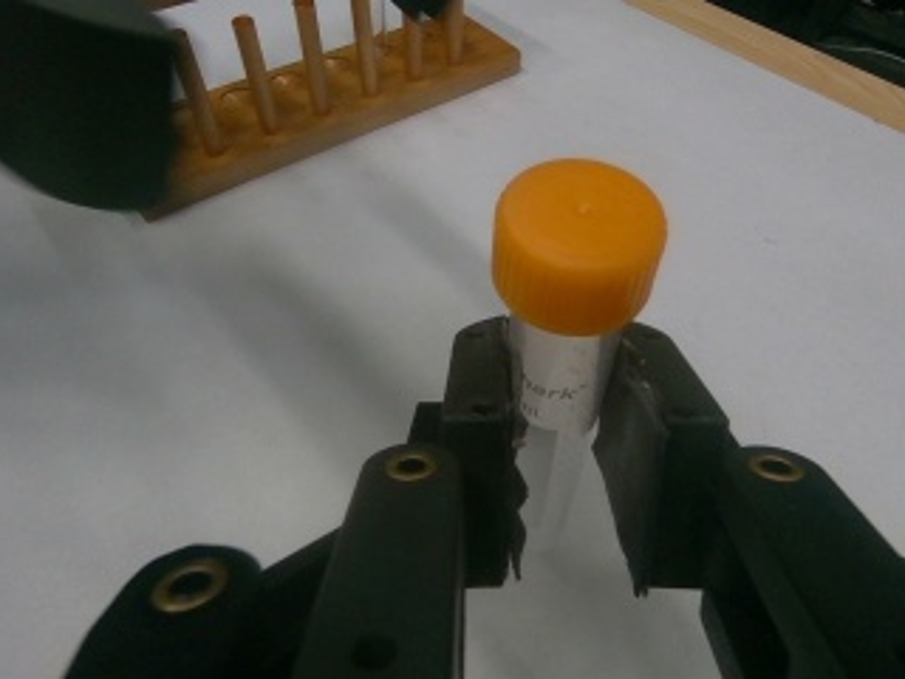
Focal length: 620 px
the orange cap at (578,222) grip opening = 0.017m
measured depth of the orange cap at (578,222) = 0.061m
